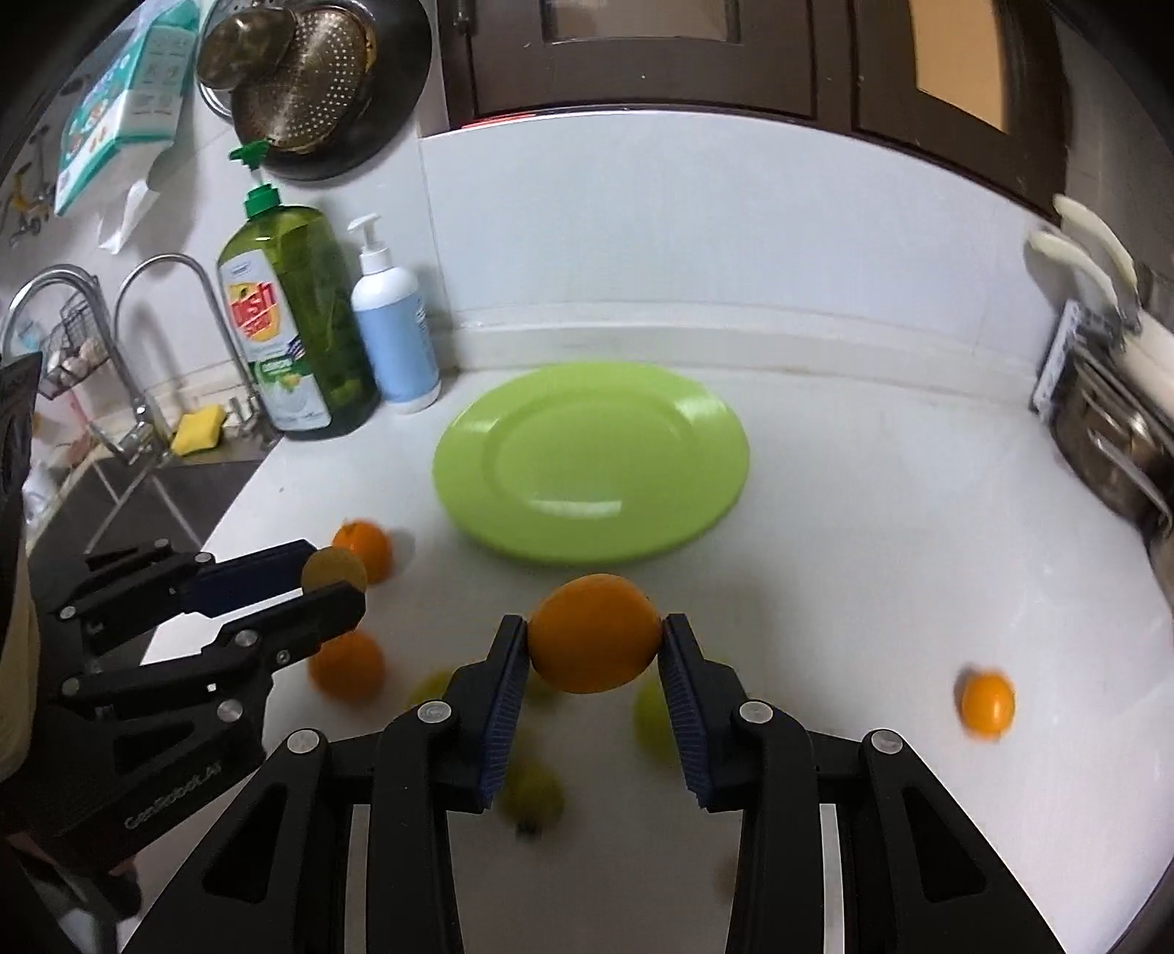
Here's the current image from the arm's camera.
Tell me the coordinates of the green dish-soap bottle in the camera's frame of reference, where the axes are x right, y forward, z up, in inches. -9.7, 10.2, 7.3
